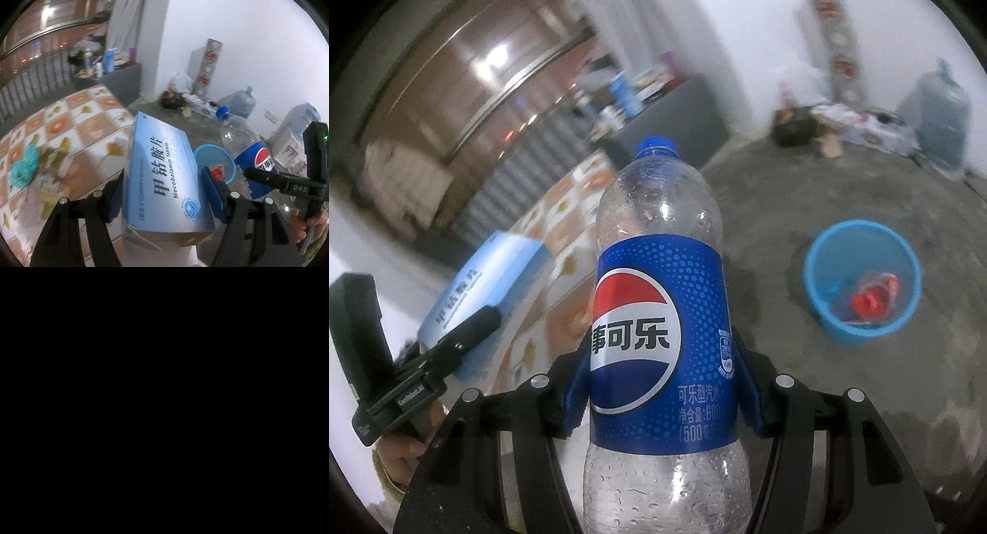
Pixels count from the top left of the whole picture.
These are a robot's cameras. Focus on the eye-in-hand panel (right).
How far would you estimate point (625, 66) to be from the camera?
0.952 metres

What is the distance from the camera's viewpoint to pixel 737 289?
0.732m

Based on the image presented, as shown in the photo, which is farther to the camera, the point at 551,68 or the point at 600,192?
the point at 551,68

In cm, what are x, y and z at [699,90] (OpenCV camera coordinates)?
(15.5, -80.0, 91.2)

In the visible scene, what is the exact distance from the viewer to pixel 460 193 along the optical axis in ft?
5.769

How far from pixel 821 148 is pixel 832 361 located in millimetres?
832

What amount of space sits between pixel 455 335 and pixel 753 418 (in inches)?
6.83

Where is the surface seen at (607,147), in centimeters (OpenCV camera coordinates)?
(-22.5, -48.9, 91.1)

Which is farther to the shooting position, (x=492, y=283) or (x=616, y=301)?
(x=492, y=283)

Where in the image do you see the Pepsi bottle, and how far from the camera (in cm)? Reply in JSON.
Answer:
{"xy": [663, 329], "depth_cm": 8.7}

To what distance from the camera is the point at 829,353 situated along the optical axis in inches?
19.91

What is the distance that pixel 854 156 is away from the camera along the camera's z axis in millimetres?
718

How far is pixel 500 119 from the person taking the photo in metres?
1.587

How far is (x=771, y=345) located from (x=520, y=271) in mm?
608

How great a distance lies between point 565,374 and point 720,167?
1149 millimetres

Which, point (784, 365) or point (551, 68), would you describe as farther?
point (551, 68)

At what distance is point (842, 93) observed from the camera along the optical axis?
71.9 cm

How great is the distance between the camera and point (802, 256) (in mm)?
673
